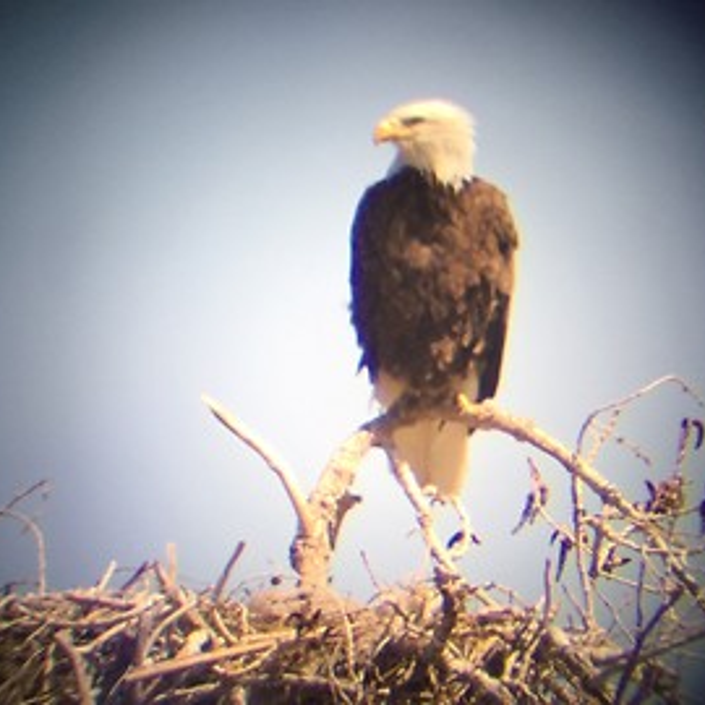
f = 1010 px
> is the surface at (473,207) behind the dried stick seen at (267,458) depth-wise
Return a boolean.
True
> Tell me the distance from the camera to the surface at (442,150). I need it in m. Tell me briefly.
Roughly 2.58 m from the viewpoint.
> Depth of the surface at (445,126) from the viewer? I need it in m. Tell me briefly.
Roughly 2.59 m from the viewpoint.
> I want to know how far the dried stick seen at (267,458) is from the surface at (442,150). I need it in m. Tell me briefly.
roughly 1.06 m
> how far away is the surface at (455,194) from the camera in this shot
I need it in m. Tell me briefly.
Maybe 2.52 m.
> Judging from the image, how far is the surface at (455,194) from the surface at (473,207)? I need it in m. Answer in a sentence.
They're about 0.06 m apart.
